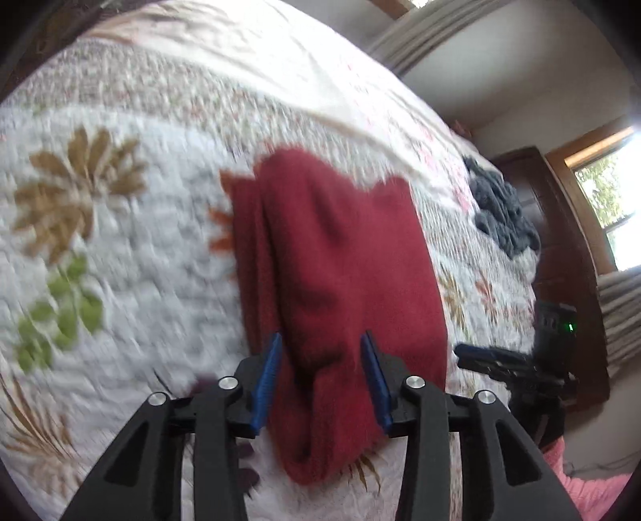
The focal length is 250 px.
Which one's further back, the point at x=374, y=156 or the red sweater at x=339, y=280?

the point at x=374, y=156

The dark grey garment at x=500, y=215 — depth? Give it in centimeters.

86.9 centimetres

Give me the range from the camera to the point at x=506, y=138. Give it in centimeters.

133.9 centimetres

How far is the point at x=303, y=277 from where the picture was taken? Give it in centimeters.

16.6 centimetres

Determine whether the point at x=401, y=428 or the point at x=402, y=76 is closer to the camera.

the point at x=401, y=428

